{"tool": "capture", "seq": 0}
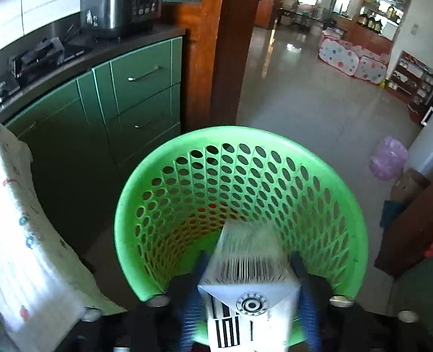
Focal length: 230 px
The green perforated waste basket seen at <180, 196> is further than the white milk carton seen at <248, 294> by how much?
around 10.2 inches

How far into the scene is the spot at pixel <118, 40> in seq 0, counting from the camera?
around 25.7 inches

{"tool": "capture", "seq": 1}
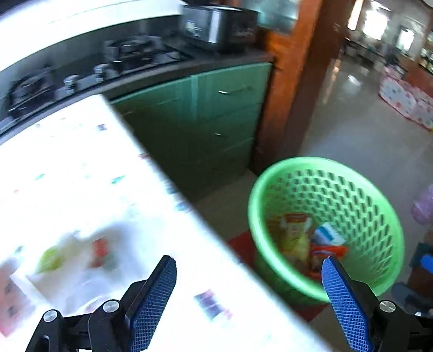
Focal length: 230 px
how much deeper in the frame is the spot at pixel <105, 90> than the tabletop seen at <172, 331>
around 15.8 inches

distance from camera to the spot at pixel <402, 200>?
around 54.8 inches

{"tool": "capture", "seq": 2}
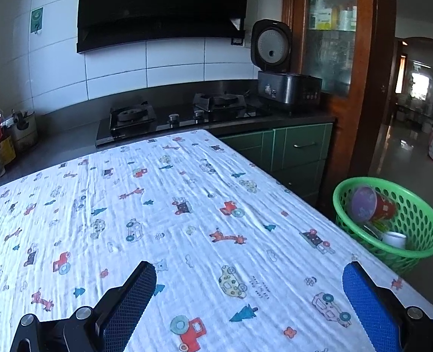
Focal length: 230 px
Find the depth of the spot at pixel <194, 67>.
around 48.0 inches

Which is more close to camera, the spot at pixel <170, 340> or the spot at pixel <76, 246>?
the spot at pixel <170, 340>

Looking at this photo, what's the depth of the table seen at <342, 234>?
around 12.1 inches

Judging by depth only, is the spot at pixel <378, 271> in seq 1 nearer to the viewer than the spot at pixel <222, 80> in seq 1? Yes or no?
yes

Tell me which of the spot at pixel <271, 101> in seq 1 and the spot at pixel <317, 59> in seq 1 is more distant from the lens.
the spot at pixel <271, 101> in seq 1

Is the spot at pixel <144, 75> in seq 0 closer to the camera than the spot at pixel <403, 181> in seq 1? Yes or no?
yes

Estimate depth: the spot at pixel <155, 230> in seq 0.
around 11.5 inches

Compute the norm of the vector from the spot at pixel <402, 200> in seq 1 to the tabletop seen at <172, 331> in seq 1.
around 75.8 inches

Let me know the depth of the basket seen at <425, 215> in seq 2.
around 14.6 inches

